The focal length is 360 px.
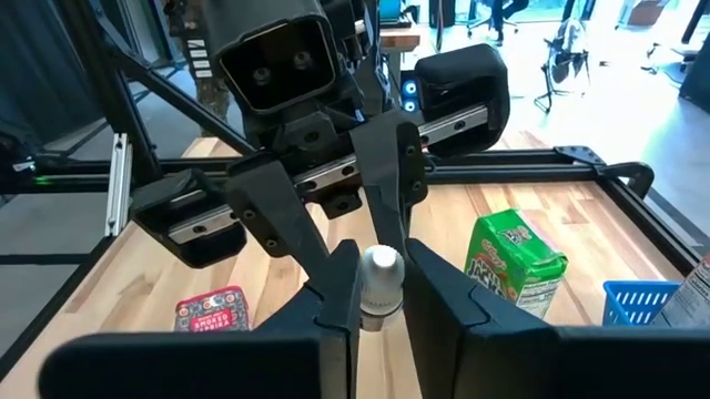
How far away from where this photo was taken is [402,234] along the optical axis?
13.9 centimetres

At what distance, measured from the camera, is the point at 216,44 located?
138 millimetres

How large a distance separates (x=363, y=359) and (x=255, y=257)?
19.6 cm

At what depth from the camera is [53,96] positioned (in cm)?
249.5

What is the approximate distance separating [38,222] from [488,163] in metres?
2.247

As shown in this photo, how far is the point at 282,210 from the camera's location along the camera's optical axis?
0.153 meters

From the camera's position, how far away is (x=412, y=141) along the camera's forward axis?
0.528 ft

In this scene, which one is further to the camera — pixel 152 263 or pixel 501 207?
pixel 501 207

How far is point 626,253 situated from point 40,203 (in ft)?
8.569

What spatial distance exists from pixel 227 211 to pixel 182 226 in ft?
0.080

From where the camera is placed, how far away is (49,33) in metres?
2.390

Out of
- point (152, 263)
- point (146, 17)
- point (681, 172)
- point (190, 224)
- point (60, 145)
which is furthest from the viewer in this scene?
point (146, 17)

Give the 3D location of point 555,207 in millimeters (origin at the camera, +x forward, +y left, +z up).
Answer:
(523, -294, -15)

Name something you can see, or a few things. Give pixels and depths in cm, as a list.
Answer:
- white pointed cap [381,276]: 9.9 cm

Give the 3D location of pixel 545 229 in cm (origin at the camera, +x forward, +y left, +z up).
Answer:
(48.7, -26.0, -4.4)

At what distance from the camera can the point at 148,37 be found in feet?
11.927

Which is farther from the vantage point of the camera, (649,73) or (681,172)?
(649,73)

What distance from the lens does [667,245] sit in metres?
0.439
